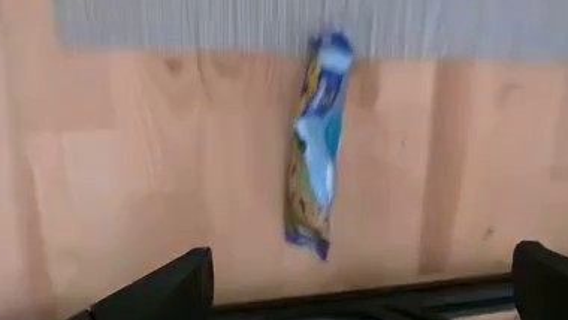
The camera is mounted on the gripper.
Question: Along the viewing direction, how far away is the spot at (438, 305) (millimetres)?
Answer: Roughly 329 mm from the viewpoint.

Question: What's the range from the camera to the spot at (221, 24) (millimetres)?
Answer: The camera is 274 mm from the spot at (221, 24).

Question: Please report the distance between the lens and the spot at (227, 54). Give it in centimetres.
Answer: Its depth is about 27.9 cm.

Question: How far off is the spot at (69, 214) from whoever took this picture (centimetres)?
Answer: Depth: 29.0 cm.

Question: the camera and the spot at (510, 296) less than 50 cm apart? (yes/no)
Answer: Yes

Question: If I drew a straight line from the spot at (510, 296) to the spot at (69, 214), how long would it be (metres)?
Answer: Roughly 0.298 m.

